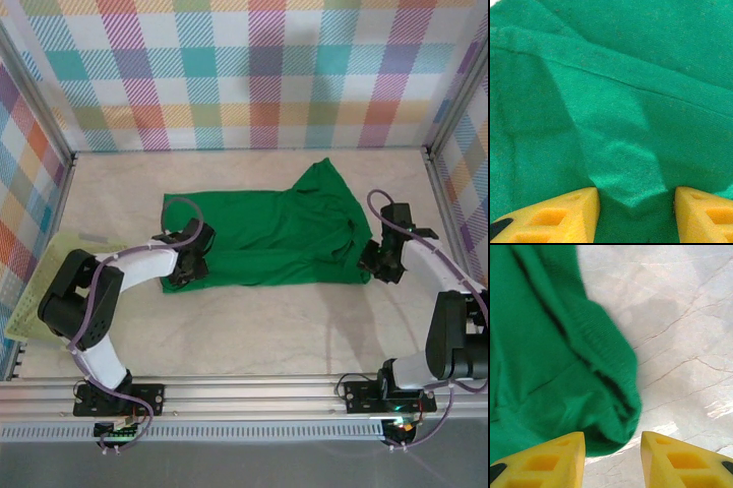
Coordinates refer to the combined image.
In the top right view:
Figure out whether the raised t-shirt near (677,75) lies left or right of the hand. From what I can see, right.
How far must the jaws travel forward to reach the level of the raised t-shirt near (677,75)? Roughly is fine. Something like 2 centimetres.
